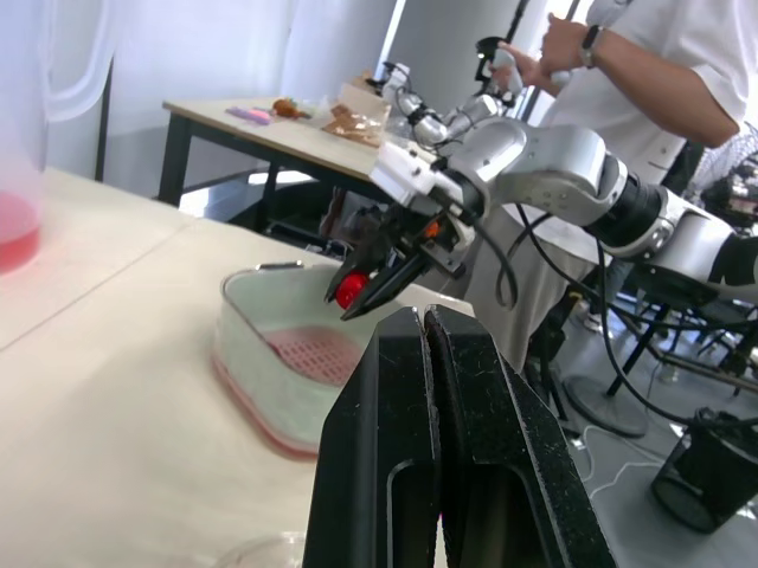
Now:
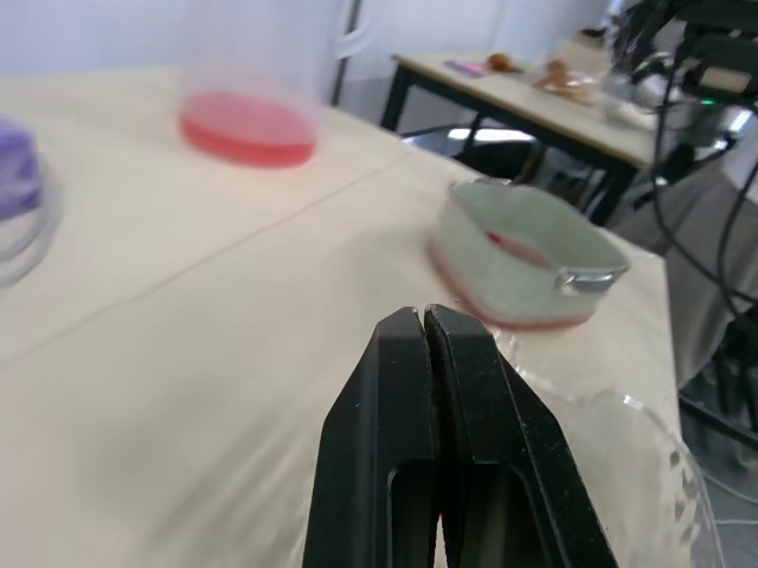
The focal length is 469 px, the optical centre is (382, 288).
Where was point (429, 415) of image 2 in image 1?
on the gripper
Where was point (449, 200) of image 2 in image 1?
[225, 304]
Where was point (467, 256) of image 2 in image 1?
[257, 378]
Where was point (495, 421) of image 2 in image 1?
on the gripper
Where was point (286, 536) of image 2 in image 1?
out of view
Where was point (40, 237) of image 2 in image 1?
out of view
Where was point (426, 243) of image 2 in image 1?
[210, 357]
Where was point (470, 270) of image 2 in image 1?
[264, 396]
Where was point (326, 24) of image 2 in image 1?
[18, 79]
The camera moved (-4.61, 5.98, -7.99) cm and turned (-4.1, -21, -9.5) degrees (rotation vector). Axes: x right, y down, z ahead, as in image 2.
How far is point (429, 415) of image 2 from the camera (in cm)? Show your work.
Same point in image 1: it moves with the camera, so can't triangulate
Depth ≈ 6.2 cm
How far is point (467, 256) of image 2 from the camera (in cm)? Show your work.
Same point in image 1: (257, 378)
Lens distortion: small
With the camera's turn undone = (257, 378) rotated by (4.1, 21, 9.5) degrees = (422, 334)
Shift in y = 334 - 256 = 78 px
Pixels from centre = 334 - 288 = 46 px
Depth = (focal length × move down - pixels from centre × move ahead) / shift = (469 × 5.98 - 46 × (-7.99)) / 78 = (2804.62 - (-367.54)) / 78 = 3172.16 / 78 = 40.7 cm
